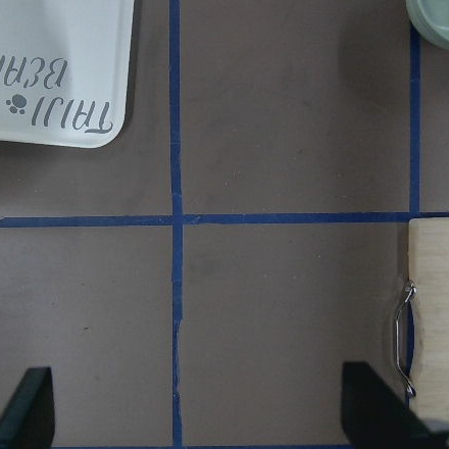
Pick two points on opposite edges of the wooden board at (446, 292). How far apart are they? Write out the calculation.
Physical size ≈ 20.0 cm
Edges: (446, 218), (446, 420)
Size in the image = 420 - 218 = 202 px
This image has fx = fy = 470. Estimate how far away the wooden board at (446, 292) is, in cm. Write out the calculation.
Distance = focal length · physical size / size in the image = 470 · 20.0 / 202 = 46.5 cm
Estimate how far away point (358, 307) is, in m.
0.478
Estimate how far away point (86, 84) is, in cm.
46.9
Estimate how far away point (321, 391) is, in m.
0.482
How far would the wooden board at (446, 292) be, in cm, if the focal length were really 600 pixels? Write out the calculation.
Distance = focal length · physical size / size in the image = 600 · 20.0 / 202 = 59.4 cm
